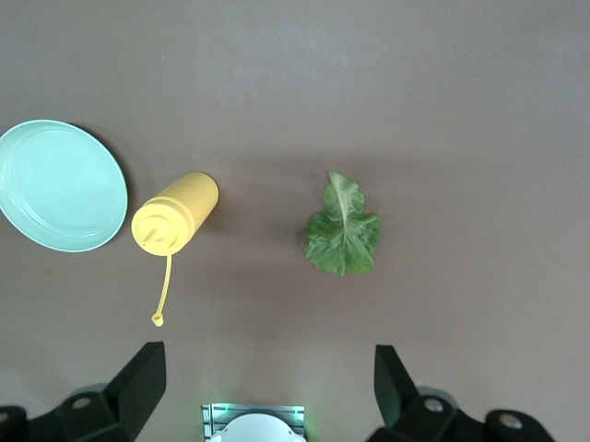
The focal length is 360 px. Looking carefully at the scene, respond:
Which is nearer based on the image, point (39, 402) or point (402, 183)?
point (402, 183)

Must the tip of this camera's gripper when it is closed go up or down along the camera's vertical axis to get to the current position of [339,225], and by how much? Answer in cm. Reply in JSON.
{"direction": "up", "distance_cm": 5.6}

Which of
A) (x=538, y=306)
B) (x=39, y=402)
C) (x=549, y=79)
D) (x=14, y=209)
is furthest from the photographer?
(x=39, y=402)

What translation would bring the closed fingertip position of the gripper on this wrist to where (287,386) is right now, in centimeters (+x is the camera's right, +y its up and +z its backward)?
(-0.8, -24.9, -50.5)

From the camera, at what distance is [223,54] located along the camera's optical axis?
0.478m

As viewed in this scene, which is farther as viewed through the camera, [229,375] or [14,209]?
[229,375]

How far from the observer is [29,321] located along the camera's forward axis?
63.0 centimetres

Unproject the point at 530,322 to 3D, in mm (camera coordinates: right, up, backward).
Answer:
(404, -174, -612)

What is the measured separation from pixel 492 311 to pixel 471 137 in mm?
303

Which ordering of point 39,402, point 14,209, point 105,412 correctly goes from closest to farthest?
point 105,412, point 14,209, point 39,402

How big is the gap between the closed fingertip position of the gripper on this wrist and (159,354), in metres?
0.049

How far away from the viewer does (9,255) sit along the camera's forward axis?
1.923 ft

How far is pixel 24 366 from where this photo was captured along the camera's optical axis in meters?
0.663

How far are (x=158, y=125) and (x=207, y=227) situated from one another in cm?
16.8

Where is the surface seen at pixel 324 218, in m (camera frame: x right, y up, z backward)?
(0.041, 0.006, -0.550)

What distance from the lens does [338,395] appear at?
674 millimetres

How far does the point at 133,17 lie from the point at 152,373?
49.1cm

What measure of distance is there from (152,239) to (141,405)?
0.906ft

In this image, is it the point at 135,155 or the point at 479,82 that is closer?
the point at 479,82

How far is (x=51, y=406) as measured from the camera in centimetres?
69.6

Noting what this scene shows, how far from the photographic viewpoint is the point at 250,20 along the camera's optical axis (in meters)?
0.463

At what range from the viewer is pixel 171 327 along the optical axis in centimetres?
62.9

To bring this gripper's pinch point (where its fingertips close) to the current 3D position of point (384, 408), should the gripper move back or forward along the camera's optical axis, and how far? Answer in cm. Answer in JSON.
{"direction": "back", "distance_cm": 3.4}

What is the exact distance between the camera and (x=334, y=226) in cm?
54.4

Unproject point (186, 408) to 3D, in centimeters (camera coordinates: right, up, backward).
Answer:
(-21.6, -36.4, -69.3)

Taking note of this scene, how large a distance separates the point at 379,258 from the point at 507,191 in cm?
21.6

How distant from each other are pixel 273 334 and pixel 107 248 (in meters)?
0.314
